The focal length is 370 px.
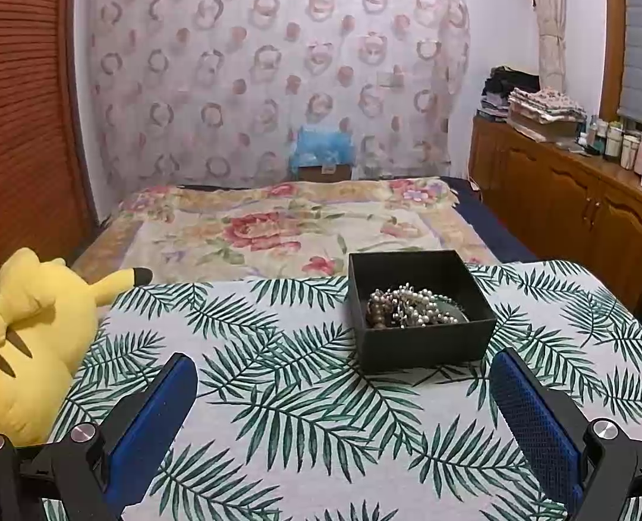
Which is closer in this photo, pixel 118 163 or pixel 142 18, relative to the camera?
pixel 142 18

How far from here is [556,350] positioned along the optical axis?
1.102ft

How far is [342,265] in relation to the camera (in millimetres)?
1027

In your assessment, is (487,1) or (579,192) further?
(487,1)

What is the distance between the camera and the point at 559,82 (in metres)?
1.620

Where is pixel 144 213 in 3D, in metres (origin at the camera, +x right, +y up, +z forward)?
(-0.667, 0.172, 1.261)

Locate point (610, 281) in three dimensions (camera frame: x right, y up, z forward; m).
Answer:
(1.162, -0.095, 1.137)

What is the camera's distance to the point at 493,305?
411mm

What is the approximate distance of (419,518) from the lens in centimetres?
20.9

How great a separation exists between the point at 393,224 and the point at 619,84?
1.544 meters

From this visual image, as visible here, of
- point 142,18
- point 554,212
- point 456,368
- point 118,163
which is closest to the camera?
point 456,368

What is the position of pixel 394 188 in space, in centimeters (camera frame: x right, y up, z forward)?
(31.1, 30.6, 151.5)

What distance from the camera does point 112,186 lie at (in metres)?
2.089

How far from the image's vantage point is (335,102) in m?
2.024

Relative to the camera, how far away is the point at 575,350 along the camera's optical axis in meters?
0.332

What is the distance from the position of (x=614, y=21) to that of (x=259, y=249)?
208.9 centimetres

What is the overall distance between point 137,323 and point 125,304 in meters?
0.044

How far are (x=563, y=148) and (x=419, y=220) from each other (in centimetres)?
90.0

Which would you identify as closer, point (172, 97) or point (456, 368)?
point (456, 368)

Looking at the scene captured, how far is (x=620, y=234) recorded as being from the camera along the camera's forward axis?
1.059 m

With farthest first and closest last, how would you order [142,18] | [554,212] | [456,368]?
[142,18] > [554,212] > [456,368]

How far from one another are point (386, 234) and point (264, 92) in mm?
1278

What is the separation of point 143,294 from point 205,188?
1.190 meters
